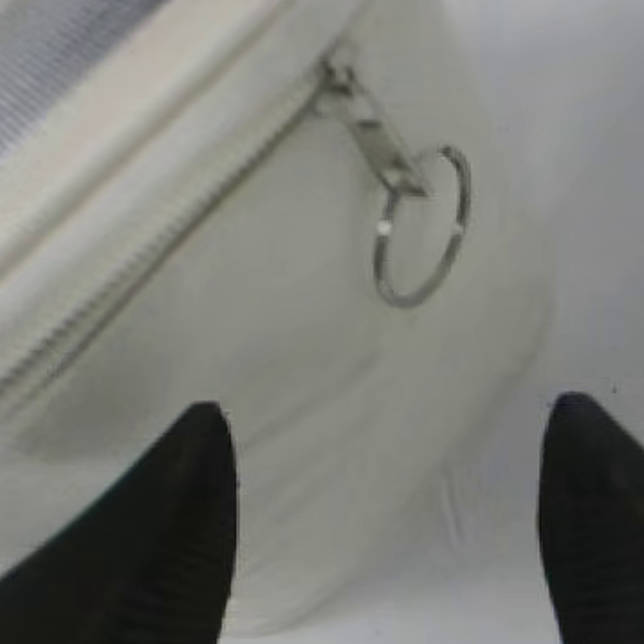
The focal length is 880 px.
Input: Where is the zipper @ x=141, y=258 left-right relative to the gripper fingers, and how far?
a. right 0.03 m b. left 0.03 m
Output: b
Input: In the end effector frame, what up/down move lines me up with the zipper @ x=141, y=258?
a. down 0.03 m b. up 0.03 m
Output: b
